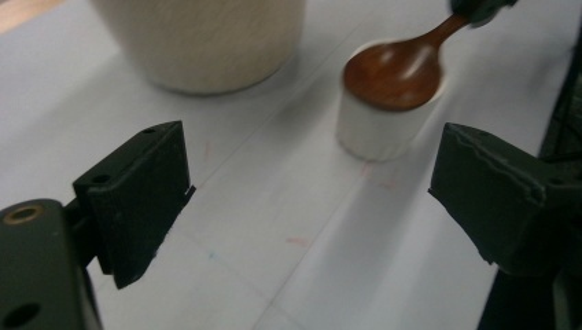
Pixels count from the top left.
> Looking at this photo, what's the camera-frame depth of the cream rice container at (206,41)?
About 7.9 inches from the camera.
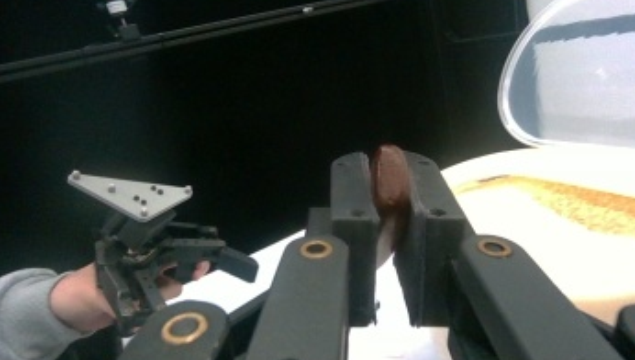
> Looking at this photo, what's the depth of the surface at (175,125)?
About 44.8 inches from the camera.
